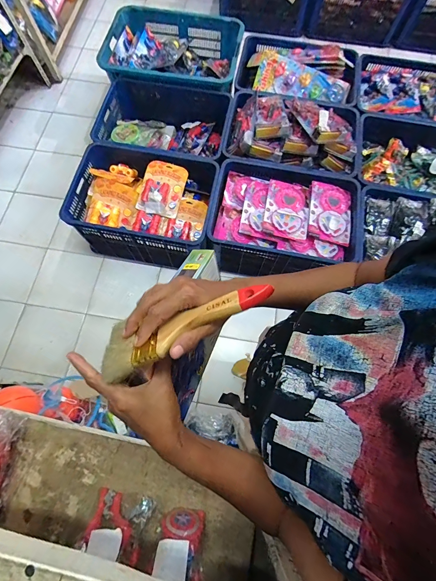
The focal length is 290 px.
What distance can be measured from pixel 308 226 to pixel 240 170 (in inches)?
16.16

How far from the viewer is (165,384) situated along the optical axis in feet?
1.074

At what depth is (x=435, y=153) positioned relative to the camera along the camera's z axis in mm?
1420

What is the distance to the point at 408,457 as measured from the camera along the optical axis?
191 millimetres

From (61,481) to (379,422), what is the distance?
27.29 inches

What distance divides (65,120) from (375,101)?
1.768 m

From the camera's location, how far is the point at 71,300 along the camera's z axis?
4.525 feet

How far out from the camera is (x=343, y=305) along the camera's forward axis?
0.912ft

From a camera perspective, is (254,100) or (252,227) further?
(254,100)

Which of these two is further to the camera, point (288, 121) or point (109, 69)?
point (109, 69)

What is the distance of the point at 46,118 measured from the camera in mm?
1740

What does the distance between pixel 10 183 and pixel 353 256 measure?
1.807 m

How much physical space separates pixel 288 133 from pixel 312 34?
151.7 cm

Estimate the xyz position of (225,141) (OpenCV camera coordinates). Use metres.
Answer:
(0.038, -0.705, 1.343)

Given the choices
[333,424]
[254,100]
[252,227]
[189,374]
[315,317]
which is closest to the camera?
[333,424]

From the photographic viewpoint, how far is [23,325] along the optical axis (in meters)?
1.336

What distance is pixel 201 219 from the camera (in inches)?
51.37

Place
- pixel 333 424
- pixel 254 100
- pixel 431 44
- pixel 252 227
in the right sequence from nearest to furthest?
pixel 333 424, pixel 252 227, pixel 254 100, pixel 431 44

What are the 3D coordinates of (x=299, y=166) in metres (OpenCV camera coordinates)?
(0.366, -0.555, 1.273)

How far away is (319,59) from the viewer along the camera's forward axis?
1448mm

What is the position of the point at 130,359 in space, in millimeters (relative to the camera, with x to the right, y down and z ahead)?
(-88, 69, 294)

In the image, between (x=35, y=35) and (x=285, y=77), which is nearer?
(x=285, y=77)

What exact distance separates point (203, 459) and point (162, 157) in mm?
1286
